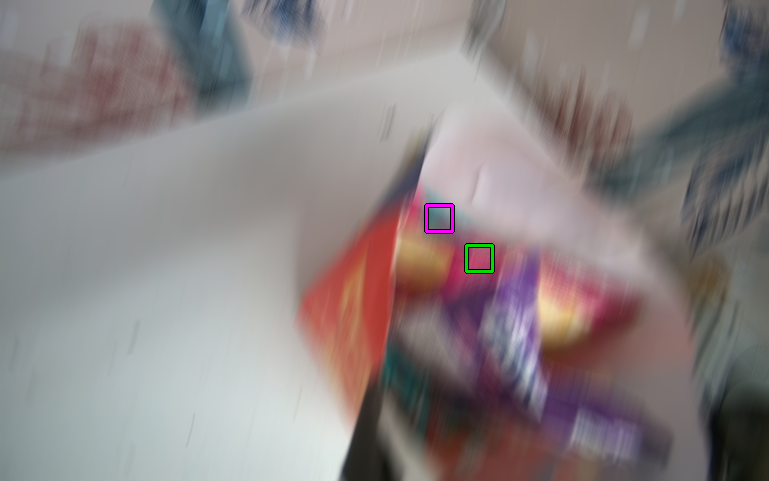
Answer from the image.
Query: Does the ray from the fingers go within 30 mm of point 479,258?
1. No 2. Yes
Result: 1
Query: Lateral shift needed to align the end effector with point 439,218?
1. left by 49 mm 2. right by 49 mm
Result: 2
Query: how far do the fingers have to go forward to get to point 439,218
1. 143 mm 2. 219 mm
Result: 1
